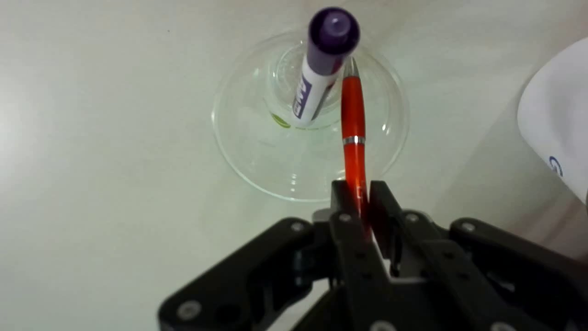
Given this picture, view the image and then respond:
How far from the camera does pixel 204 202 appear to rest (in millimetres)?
291

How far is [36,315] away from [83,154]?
0.279 metres

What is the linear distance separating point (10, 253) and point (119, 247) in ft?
0.377

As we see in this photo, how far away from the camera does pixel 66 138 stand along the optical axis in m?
0.255

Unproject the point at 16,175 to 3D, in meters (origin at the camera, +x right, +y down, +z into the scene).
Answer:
(-0.231, 0.007, 0.277)

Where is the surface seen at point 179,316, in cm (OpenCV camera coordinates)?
(-2.8, 3.6, 8.1)

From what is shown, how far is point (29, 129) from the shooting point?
25.1cm

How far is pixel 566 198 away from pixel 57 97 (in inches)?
15.52

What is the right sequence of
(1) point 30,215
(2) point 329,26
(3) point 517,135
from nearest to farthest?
(2) point 329,26 → (3) point 517,135 → (1) point 30,215

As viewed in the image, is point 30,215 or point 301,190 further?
point 30,215

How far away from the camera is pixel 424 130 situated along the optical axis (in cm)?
24.2

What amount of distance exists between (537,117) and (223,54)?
7.87 inches

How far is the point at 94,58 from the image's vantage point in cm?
21.8

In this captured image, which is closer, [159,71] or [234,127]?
[159,71]

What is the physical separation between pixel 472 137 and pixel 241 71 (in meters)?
0.171

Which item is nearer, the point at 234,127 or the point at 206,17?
the point at 206,17

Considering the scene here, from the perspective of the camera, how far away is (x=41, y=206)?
0.979ft

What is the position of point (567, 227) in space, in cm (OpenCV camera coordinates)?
(23.4, 5.3, 29.2)

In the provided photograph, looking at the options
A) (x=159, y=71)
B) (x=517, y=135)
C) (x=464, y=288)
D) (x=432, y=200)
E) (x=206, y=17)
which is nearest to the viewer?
(x=464, y=288)

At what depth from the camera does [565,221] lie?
0.288 meters

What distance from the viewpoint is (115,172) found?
27.3 centimetres

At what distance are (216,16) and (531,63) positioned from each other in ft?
0.646

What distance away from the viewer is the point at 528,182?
0.265 m
